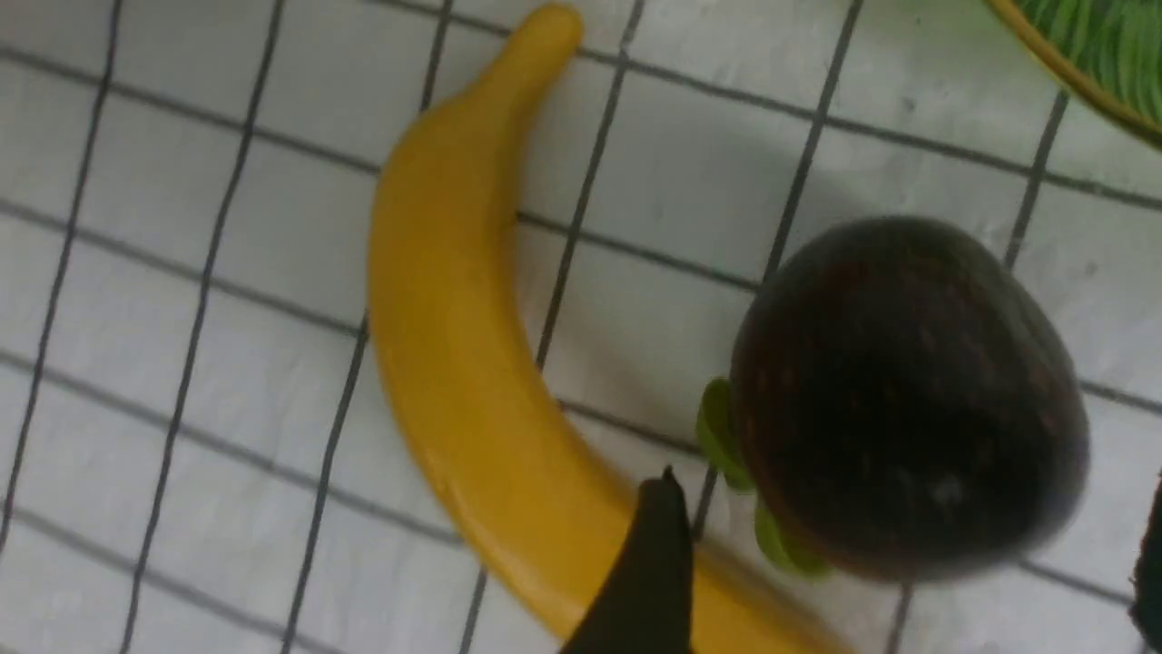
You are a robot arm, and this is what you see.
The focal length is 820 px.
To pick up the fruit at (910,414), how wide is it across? About 6.1 cm.
